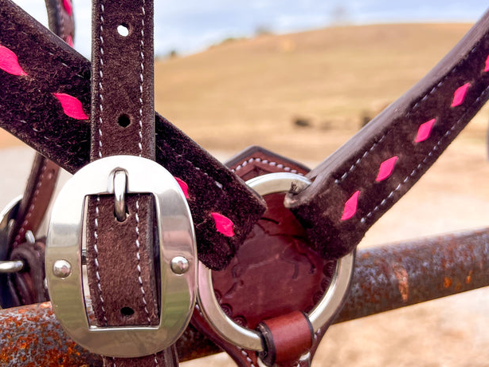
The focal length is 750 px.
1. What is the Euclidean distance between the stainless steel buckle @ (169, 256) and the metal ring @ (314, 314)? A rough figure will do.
82 mm.
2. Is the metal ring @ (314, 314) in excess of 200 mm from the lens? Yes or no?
Yes.
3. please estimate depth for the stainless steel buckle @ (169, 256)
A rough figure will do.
223 mm.
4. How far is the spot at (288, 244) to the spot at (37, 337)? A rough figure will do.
96 mm.
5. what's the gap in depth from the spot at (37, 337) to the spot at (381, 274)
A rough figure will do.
67 mm.
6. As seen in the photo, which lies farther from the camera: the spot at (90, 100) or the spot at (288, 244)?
The spot at (288, 244).
